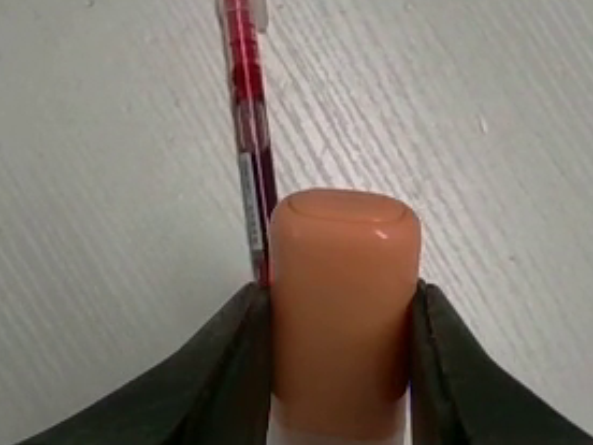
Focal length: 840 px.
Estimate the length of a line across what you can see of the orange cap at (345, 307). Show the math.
Physical span ≈ 4.3 cm
Opposite edges: (345, 190), (345, 441)
Span in the image = 441 - 190 = 251 px
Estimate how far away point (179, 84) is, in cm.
26.1
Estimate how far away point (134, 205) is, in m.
0.255
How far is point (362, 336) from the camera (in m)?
0.133
